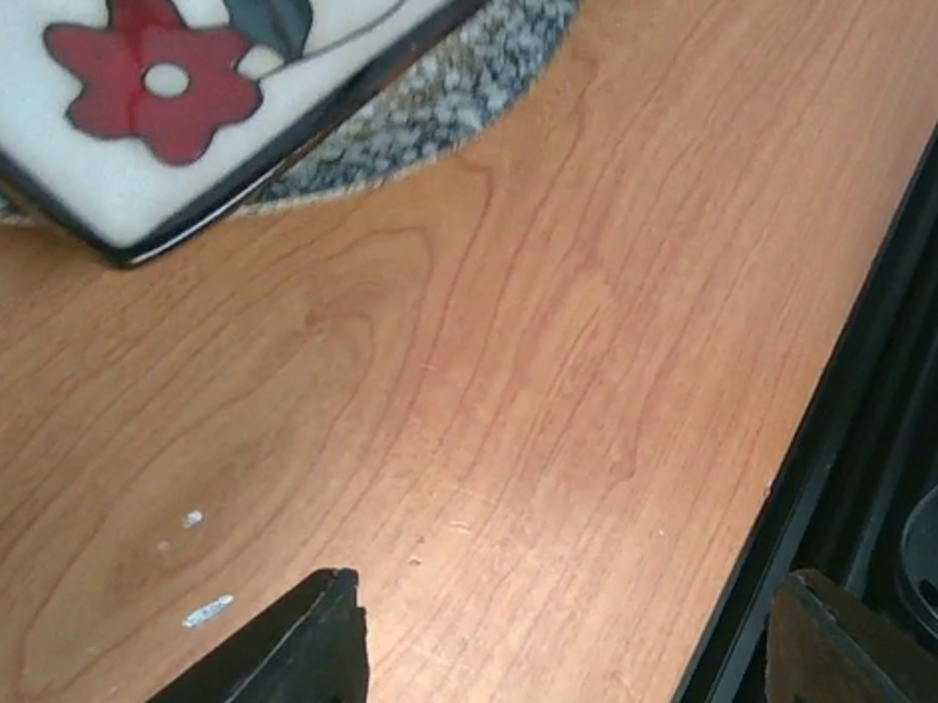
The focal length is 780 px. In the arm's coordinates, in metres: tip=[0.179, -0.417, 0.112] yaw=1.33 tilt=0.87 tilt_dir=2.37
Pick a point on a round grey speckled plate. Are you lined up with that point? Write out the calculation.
Round grey speckled plate: pixel (476, 74)
Going straight down, the gripper lands at: (343, 596)
Error right in the picture ≈ 0.023 m
Error up in the picture ≈ 0.138 m
Picture right, in the arm's axes = (cos(yaw), sin(yaw)) = (cos(1.33), sin(1.33)) = (0.238, 0.971)
Picture up, in the arm's axes = (-sin(yaw), cos(yaw)) = (-0.971, 0.238)
Move = error right × picture right + error up × picture up = 0.023 × (0.238, 0.971) + 0.138 × (-0.971, 0.238) = (-0.129, 0.055) m
Target = tip + move = (0.179, -0.417) + (-0.129, 0.055) = (0.050, -0.362) m
Length of the move = √((-0.129)² + 0.055²) = 0.140 m
Lined up (within 0.02 m)? 0.140 ≥ 0.02, so no
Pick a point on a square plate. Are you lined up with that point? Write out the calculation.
Square plate: pixel (158, 26)
Going straight down, the gripper lands at: (343, 596)
Error right in the picture ≈ -0.056 m
Error up in the picture ≈ 0.113 m
Picture right, in the arm's axes = (cos(yaw), sin(yaw)) = (cos(1.33), sin(1.33)) = (0.238, 0.971)
Picture up, in the arm's axes = (-sin(yaw), cos(yaw)) = (-0.971, 0.238)
Move = error right × picture right + error up × picture up = -0.056 × (0.238, 0.971) + 0.113 × (-0.971, 0.238) = (-0.123, -0.027) m
Target = tip + move = (0.179, -0.417) + (-0.123, -0.027) = (0.056, -0.444) m
Length of the move = √((-0.123)² + (-0.027)²) = 0.126 m
Lined up (within 0.02 m)? 0.126 ≥ 0.02, so no
